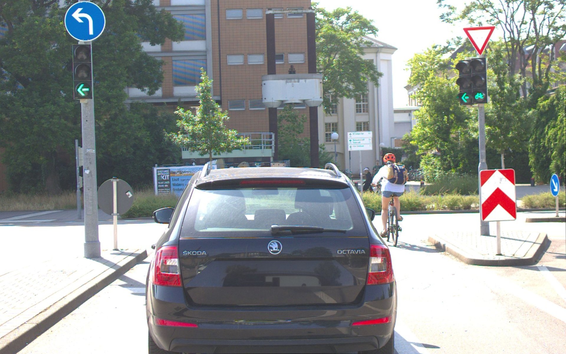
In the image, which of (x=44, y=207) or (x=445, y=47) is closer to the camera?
(x=44, y=207)

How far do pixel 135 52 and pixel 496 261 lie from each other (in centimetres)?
4292

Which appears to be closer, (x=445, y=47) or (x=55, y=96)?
(x=55, y=96)

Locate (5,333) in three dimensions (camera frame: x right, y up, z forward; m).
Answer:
(-2.29, -1.32, 8.40)

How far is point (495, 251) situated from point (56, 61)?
4030cm

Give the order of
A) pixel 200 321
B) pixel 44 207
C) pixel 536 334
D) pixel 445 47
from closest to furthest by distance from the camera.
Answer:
pixel 200 321, pixel 536 334, pixel 44 207, pixel 445 47

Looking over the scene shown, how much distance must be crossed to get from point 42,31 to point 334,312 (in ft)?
155

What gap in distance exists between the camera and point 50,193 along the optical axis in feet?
190

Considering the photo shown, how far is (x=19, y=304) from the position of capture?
33.3 feet

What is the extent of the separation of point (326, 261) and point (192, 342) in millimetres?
969

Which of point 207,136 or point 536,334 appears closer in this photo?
point 536,334

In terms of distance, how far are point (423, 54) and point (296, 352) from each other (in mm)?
75182

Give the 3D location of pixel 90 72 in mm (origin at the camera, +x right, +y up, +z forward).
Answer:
(-12179, 6406, 64682)

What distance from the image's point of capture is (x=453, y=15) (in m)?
69.1

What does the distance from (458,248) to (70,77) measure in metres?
41.1

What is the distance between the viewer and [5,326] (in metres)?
8.73

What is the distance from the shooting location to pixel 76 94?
53849mm

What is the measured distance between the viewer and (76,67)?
179ft

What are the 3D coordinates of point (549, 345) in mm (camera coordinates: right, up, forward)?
(2256, -1438, 8494)

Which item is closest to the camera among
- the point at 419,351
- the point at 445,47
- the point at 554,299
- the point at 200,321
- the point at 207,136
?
the point at 200,321

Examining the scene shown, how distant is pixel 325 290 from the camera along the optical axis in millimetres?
6226

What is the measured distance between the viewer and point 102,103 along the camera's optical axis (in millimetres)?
53685

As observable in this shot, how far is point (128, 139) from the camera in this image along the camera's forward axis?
54.4 m
